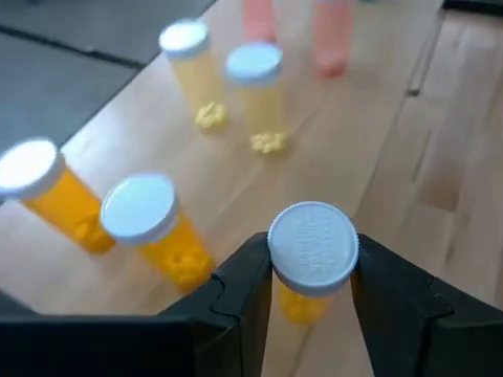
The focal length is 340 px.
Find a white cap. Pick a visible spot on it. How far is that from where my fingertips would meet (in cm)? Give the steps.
Where the fingertips would meet: pixel (316, 250), depth ≈ 11.0 cm
White cap: pixel (311, 246), depth ≈ 9.3 cm
Forward = object depth − fingertip depth = 9.3 − 11.0 = -1.7 cm
Right of the fingertips ≈ -0.3 cm
Down from the fingertips ≈ -0.4 cm
Total distance = √(forward² + right² + down²) = √((-1.7)² + (-0.3)² + (-0.4)²) = 1.8 cm
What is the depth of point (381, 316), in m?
0.080
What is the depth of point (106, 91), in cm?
182.6
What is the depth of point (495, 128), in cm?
38.8
